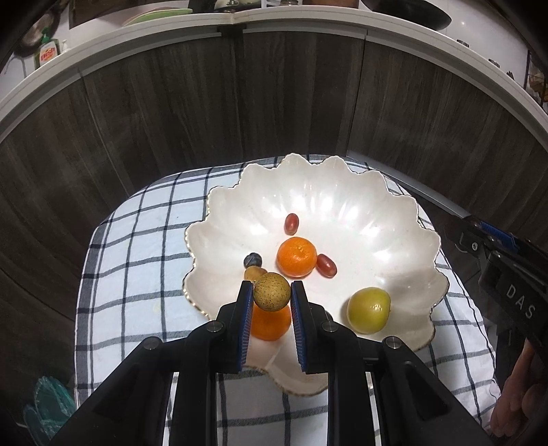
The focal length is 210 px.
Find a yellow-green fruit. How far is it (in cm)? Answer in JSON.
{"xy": [369, 309], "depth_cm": 17.1}
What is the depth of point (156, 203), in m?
0.324
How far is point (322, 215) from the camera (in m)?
0.296
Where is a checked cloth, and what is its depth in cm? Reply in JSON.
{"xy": [137, 257], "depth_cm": 25.7}
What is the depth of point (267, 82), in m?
0.499
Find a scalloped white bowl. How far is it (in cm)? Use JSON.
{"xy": [394, 213], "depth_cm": 25.1}
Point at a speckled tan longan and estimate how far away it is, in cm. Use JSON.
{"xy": [271, 292], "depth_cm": 11.2}
